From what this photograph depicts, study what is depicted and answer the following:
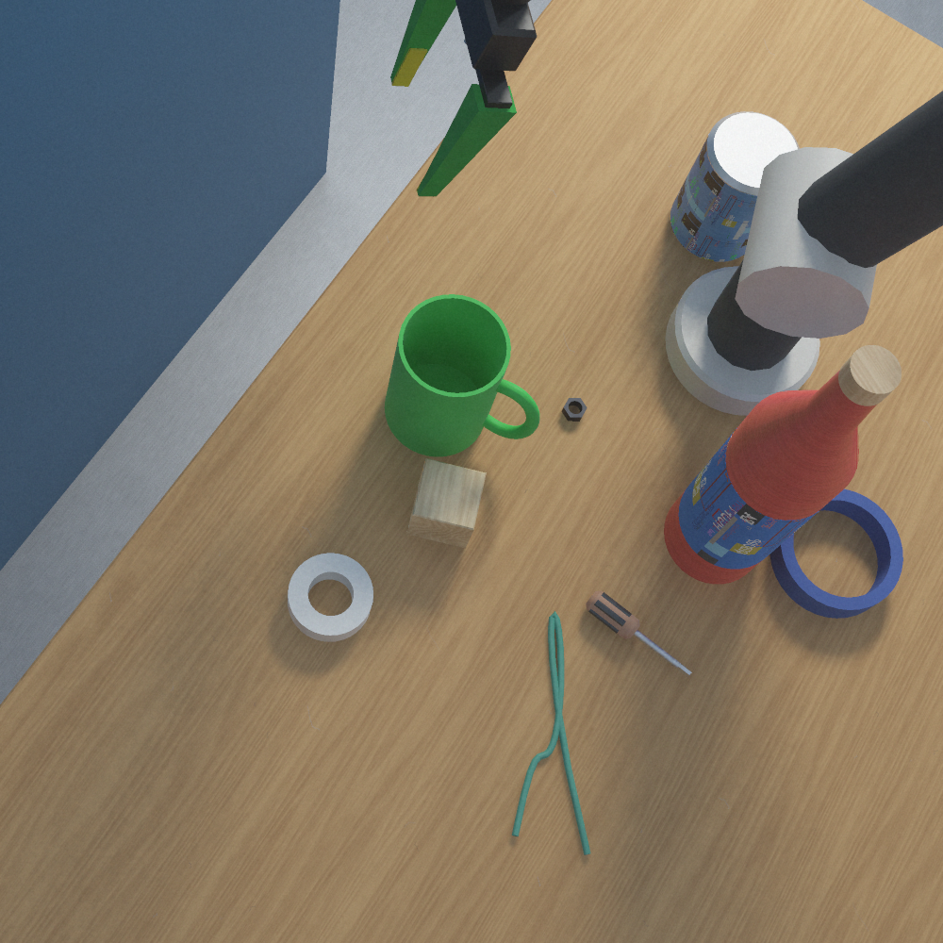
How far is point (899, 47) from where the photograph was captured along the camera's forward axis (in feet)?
4.09

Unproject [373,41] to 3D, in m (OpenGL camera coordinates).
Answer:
(-0.151, 0.665, -2.157)

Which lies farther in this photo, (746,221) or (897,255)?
(897,255)

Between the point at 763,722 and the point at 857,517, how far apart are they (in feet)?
0.59

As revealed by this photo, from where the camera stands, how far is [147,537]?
39.10 inches

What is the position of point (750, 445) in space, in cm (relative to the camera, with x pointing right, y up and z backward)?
(17.4, 1.6, -87.3)

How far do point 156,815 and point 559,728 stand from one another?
281mm

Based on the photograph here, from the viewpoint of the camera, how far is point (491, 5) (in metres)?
0.82

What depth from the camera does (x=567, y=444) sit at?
1065mm

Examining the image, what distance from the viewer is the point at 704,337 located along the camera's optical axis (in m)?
1.07

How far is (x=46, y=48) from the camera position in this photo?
116.0 centimetres

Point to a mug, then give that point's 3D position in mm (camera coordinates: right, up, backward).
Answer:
(454, 362), at (-13, 83, -1062)

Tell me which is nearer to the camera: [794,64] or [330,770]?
[330,770]

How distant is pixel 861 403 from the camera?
30.90 inches

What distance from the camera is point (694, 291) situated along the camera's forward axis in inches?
42.83

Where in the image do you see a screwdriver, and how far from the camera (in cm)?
[625, 624], 100.3 cm

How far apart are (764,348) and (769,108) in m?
0.28

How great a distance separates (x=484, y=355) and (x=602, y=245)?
17.7 centimetres

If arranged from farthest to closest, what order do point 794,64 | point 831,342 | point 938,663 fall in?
1. point 794,64
2. point 831,342
3. point 938,663
